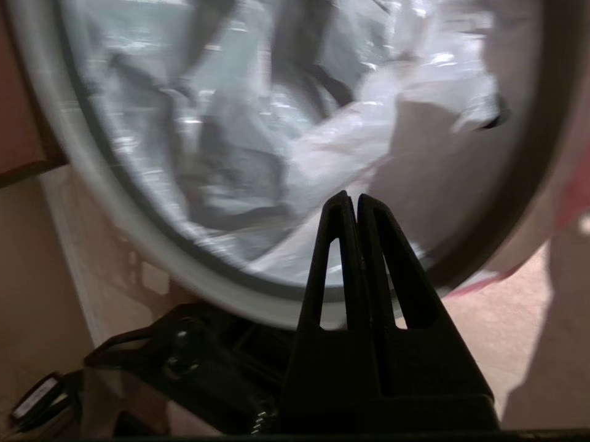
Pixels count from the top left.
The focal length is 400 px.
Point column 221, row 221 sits 25 cm from the camera.
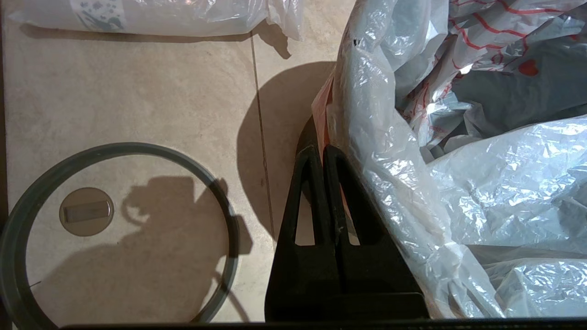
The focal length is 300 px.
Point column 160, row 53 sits 39 cm from the camera.
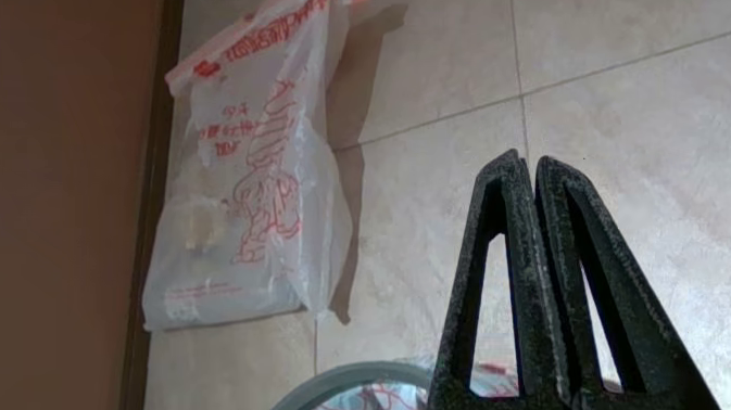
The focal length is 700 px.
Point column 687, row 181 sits 66 cm from the camera.
